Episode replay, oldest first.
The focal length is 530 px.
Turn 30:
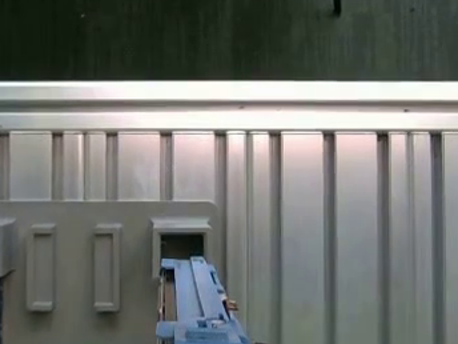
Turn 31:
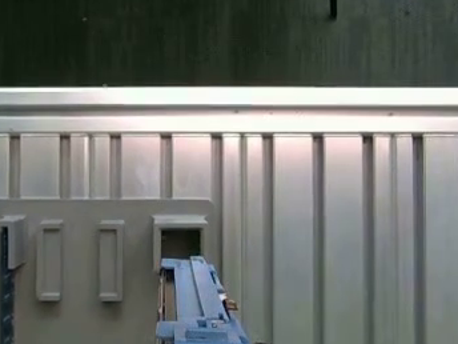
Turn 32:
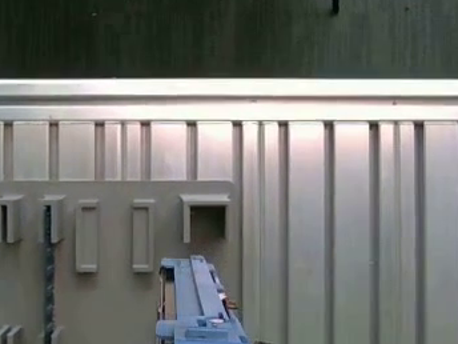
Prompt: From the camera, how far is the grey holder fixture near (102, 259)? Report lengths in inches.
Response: Around 17 inches.

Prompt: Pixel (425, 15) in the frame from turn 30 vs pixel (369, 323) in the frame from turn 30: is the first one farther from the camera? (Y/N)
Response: Y.

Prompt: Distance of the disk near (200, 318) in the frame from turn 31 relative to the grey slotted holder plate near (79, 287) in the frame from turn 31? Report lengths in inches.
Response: Around 10 inches.

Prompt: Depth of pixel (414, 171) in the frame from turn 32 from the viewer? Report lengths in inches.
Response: Around 19 inches.

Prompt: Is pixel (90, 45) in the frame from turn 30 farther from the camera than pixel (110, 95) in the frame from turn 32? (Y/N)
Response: Y.

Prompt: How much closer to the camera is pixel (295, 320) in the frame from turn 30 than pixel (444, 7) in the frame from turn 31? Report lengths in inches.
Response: 36 inches.

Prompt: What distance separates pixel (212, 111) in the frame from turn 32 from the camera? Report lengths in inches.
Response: Around 18 inches.

